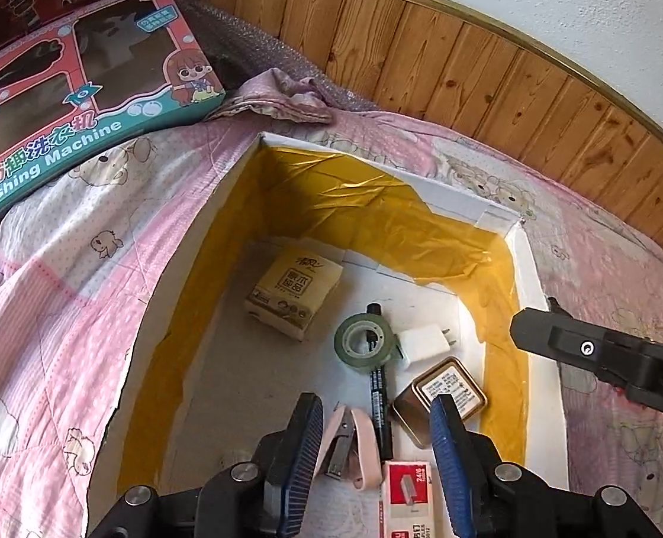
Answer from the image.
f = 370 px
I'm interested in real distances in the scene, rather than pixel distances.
The segment joining pixel column 95, row 441 and pixel column 559, row 437 has a length of 12.3 inches.
Pixel column 95, row 441 lies at roughly 8.2 inches from the camera.
The distance between the lens and pixel column 489, row 382 is 10.0 inches.
From the viewpoint of this photo, pixel column 64, row 362 is 9.4 inches away.
The camera is separated from pixel column 559, row 437 by 6.0 inches.
